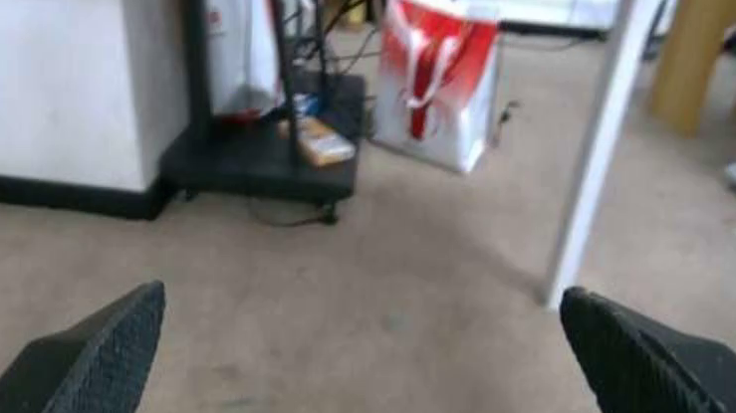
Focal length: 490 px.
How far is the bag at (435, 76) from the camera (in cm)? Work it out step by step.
Real size ≈ 29.4 cm
Endpoints: (378, 72), (494, 82)
Size in pixels = sqrt((494 - 378)^2 + (82 - 72)^2) = 116 px
Distance from the camera = focal length * real size / size in pixels = 490 * 29.4 / 116 = 124.2 cm
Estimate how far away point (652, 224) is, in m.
1.102
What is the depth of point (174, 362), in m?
0.708
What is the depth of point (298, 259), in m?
0.922
